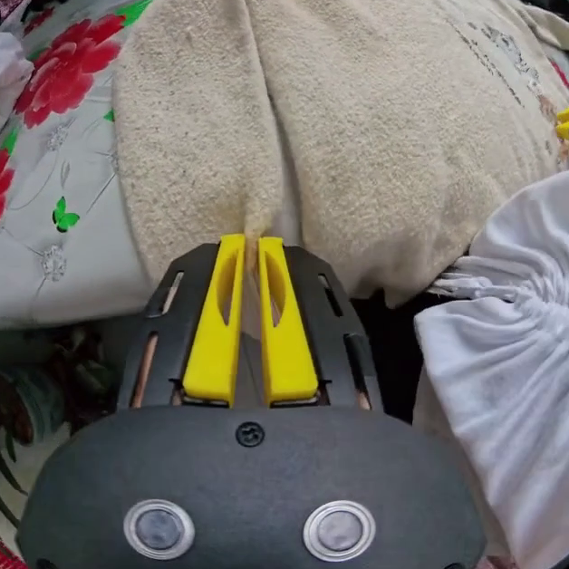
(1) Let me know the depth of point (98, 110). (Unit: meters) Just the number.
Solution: 0.171
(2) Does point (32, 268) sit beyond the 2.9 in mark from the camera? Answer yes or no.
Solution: Yes.
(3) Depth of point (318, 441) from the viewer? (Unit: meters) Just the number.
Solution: 0.053
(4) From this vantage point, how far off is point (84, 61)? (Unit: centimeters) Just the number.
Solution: 16.4
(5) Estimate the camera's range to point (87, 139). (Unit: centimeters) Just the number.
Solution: 17.1
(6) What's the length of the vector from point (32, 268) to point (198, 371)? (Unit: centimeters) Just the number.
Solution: 24.2
